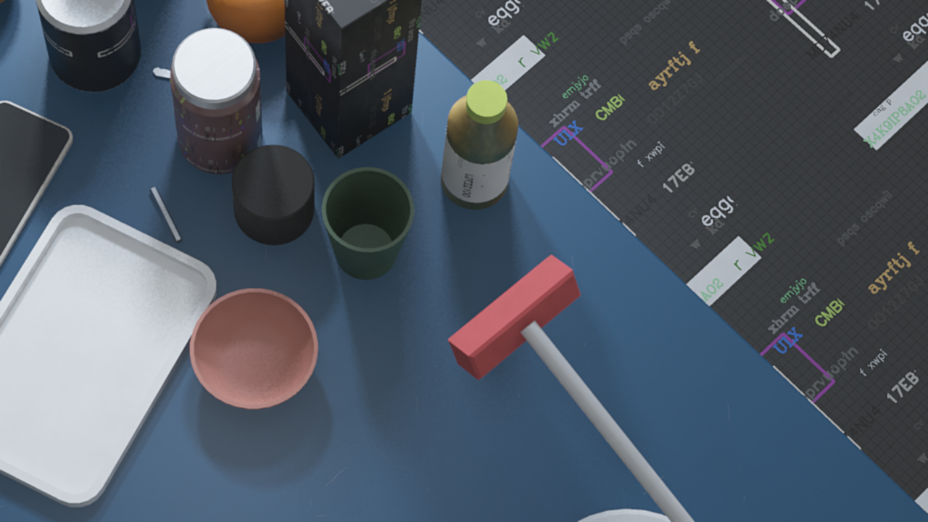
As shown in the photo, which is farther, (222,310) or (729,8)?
(729,8)

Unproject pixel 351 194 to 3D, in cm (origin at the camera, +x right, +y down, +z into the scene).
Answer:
(-8.6, -5.1, 185.1)

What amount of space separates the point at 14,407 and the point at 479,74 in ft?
4.00

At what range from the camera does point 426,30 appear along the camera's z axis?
9.703 ft

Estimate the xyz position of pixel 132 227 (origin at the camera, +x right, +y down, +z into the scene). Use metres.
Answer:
(-0.260, -0.026, 1.888)

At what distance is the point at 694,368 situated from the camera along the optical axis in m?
1.87

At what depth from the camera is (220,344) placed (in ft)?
6.07

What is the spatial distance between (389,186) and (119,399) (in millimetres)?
262

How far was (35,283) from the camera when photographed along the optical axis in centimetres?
186.3

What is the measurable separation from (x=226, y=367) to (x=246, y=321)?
0.131ft

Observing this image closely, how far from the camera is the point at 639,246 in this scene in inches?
75.08

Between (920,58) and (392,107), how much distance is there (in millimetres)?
1254

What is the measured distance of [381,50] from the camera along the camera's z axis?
1791 millimetres

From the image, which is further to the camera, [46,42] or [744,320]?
[744,320]

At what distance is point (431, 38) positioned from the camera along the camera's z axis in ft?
9.69

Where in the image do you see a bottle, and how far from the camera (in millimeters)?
(479,147), 1809 millimeters

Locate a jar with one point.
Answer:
(216,99)

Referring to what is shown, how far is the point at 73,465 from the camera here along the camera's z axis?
181.0 cm
